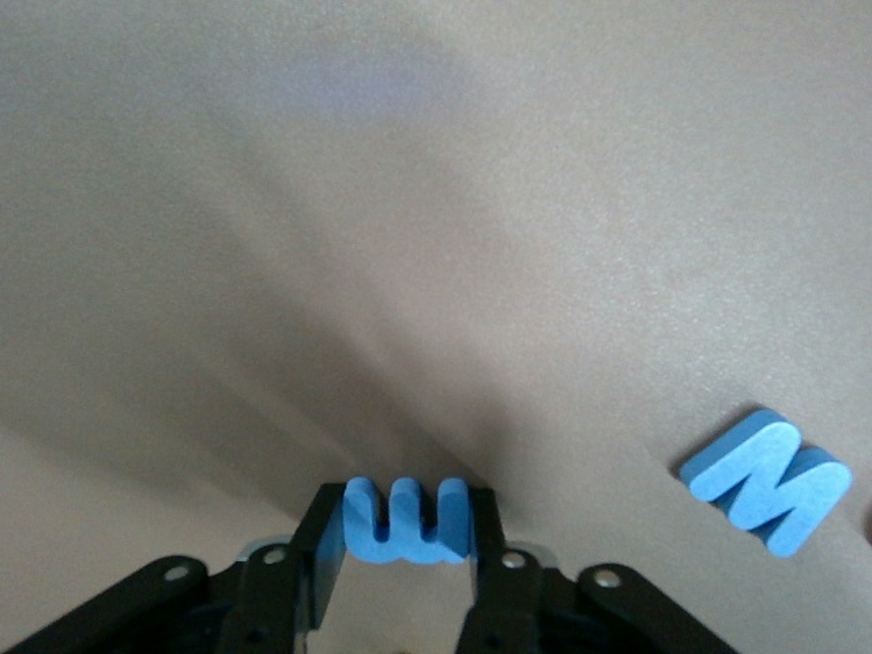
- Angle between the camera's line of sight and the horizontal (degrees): 75
